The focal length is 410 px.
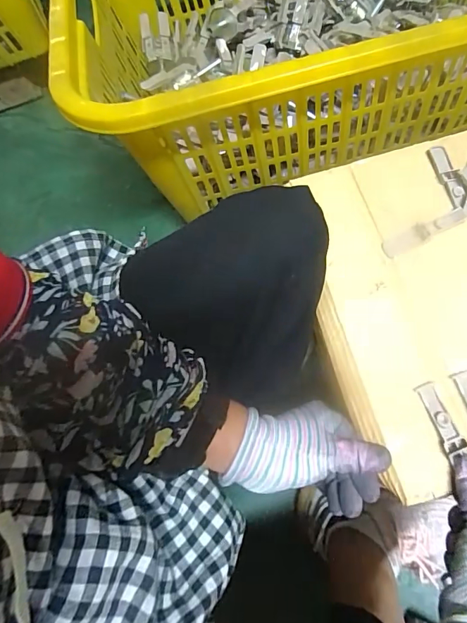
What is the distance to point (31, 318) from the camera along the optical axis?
1.008ft

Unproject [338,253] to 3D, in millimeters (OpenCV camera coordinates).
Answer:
(127, -75, 478)

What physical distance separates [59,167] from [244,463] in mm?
792

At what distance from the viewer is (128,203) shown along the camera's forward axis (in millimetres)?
857

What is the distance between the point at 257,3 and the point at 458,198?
0.647 metres

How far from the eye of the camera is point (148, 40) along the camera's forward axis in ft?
2.465

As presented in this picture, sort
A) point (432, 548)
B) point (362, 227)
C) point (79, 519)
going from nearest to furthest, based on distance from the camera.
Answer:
1. point (79, 519)
2. point (362, 227)
3. point (432, 548)

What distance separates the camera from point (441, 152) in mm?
443

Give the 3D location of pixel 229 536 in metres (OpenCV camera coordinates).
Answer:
(0.003, 0.179, 0.417)

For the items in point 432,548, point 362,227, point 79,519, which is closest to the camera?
point 79,519

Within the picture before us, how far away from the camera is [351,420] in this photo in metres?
0.406

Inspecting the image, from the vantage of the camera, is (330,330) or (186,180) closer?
(330,330)

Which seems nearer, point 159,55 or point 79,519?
point 79,519

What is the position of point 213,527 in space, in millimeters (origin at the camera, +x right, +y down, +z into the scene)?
(-11, 172, 419)

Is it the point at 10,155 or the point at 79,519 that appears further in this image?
the point at 10,155

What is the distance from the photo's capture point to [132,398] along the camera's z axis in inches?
13.25

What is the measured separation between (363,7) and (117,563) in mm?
930

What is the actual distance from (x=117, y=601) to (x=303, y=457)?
0.490 ft

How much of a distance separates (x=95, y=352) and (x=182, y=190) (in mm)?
371

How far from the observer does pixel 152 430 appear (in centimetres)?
33.9

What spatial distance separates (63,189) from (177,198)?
0.345 metres

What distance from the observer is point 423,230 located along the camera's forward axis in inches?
16.49

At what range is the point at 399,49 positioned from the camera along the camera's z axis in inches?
15.06
